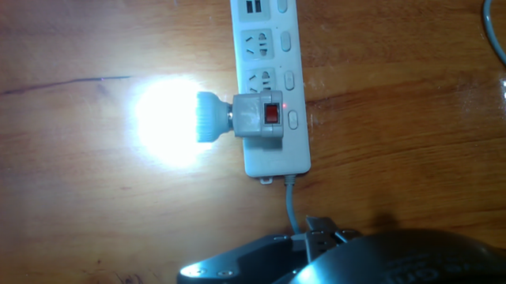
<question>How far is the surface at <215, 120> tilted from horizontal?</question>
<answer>31 deg</answer>
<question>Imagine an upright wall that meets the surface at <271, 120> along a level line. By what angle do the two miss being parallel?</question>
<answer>86 deg</answer>
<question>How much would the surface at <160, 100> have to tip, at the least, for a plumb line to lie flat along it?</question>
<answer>90 deg</answer>
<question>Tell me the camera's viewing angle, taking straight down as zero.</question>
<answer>4 deg</answer>
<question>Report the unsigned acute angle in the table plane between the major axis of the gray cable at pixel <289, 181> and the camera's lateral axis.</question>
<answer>83 deg</answer>
